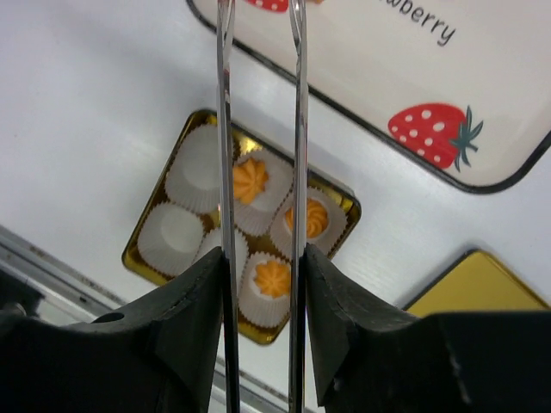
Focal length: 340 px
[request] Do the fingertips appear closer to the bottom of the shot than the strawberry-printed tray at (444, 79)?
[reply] Yes.
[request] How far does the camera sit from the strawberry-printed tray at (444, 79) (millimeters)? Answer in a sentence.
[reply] From the look of it, the strawberry-printed tray at (444, 79) is 302 millimeters from the camera.
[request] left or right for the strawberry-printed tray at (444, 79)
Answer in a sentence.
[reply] To reach the strawberry-printed tray at (444, 79), the hand has to go right.
